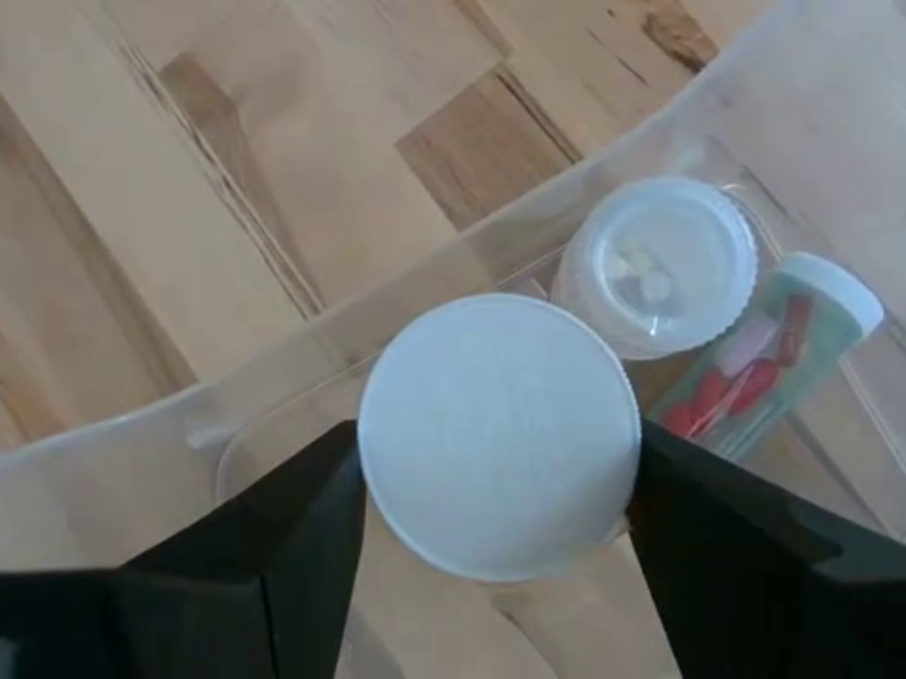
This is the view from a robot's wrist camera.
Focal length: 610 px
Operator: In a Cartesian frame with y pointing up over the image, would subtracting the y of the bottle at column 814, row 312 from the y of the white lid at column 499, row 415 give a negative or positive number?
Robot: negative
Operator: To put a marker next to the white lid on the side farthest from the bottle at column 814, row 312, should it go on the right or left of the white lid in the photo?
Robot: left
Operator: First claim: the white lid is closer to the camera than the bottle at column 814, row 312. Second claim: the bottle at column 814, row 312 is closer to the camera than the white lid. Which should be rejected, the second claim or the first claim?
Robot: the second claim
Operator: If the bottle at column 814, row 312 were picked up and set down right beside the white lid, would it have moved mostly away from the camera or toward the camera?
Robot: toward the camera
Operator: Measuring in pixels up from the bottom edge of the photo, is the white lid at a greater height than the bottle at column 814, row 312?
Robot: no
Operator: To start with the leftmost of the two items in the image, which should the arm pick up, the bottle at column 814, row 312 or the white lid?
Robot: the white lid
